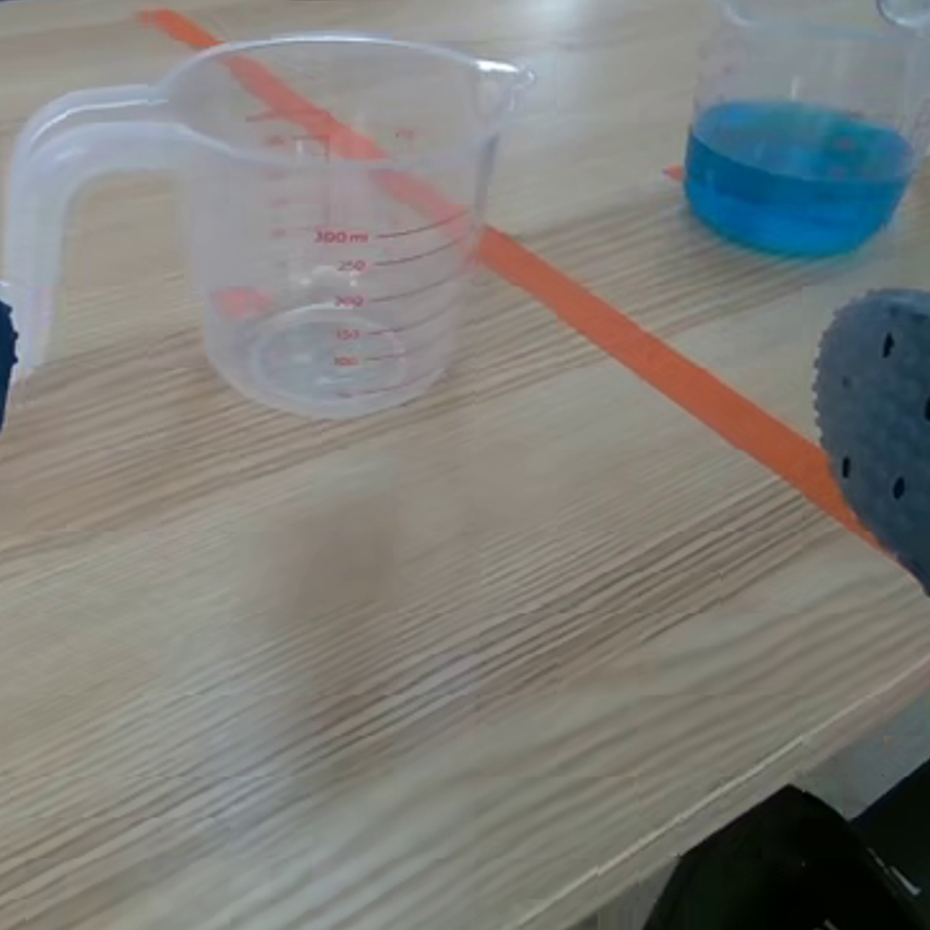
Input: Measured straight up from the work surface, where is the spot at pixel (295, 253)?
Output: Its height is 6.0 centimetres.
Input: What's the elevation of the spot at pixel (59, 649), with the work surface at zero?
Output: Its height is 0.0 centimetres.
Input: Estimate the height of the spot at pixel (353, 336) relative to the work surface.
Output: Its height is 3.3 centimetres.
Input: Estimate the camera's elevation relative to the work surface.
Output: The camera is at 18.1 centimetres.
